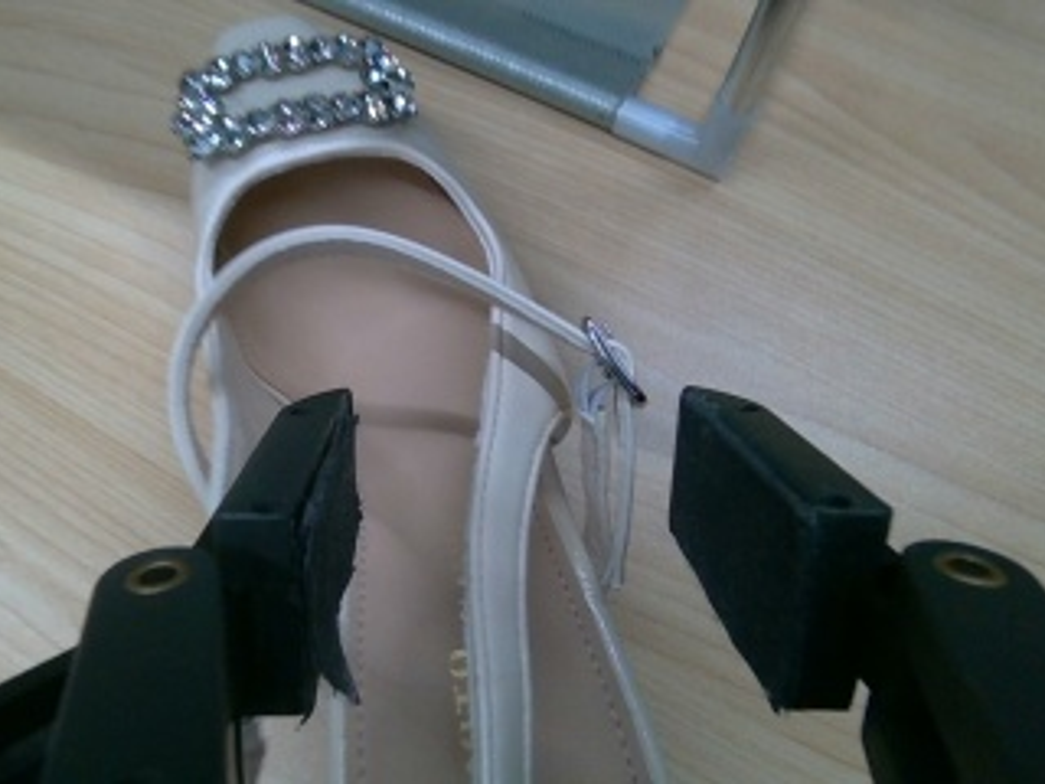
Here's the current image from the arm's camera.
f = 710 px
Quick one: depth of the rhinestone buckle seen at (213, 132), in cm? 16.4 cm
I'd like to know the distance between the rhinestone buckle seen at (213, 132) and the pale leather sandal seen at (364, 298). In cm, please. 5.3 cm
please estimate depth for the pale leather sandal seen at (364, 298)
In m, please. 0.187 m
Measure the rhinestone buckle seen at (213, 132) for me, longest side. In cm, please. 5.5 cm
